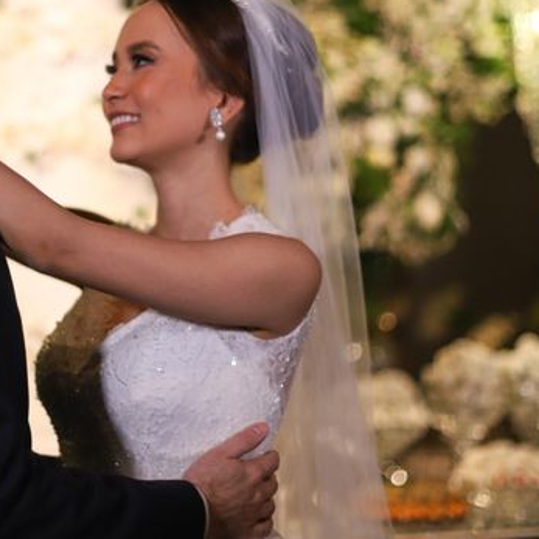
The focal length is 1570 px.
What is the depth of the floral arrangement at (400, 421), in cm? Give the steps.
Opposite edges: (377, 371), (401, 453)
Physical size ~ 24.4 cm
Apparent size = sqrt((401 - 377)**2 + (453 - 371)**2) = 85 px
Depth = focal length * physical size / apparent size = 1570 * 24.4 / 85 = 450.7 cm
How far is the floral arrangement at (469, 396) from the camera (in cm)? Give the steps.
Opposite edges: (461, 339), (461, 454)
Physical size ~ 34.8 cm
Apparent size = 454 - 339 = 115 px
Depth = focal length * physical size / apparent size = 1570 * 34.8 / 115 = 475.1 cm
